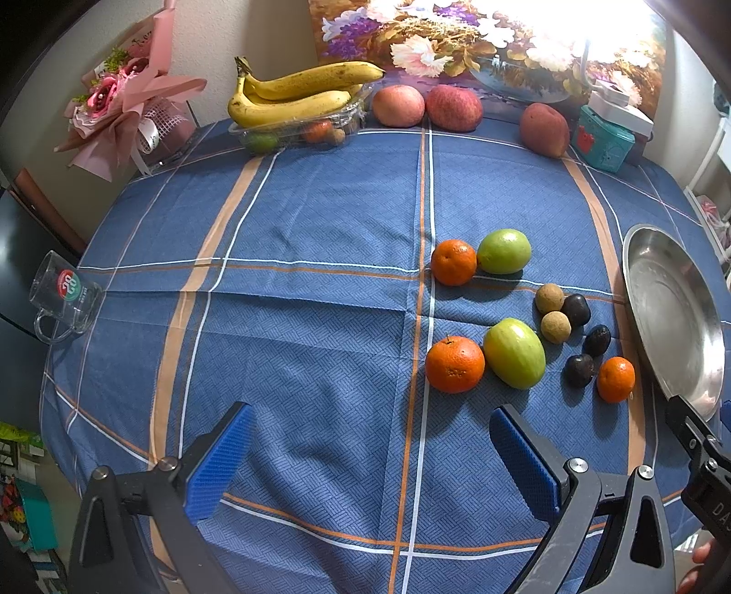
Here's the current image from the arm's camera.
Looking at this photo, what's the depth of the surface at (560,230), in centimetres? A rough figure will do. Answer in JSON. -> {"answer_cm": 23}
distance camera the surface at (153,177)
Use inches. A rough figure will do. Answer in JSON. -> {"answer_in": 15}
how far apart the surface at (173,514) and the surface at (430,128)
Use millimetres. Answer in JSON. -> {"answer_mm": 431}
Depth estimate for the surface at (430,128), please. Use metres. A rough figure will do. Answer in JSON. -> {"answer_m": 0.31}
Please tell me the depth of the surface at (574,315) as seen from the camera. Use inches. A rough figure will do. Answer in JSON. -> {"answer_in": 7}
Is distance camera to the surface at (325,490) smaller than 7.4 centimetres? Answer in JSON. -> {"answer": false}
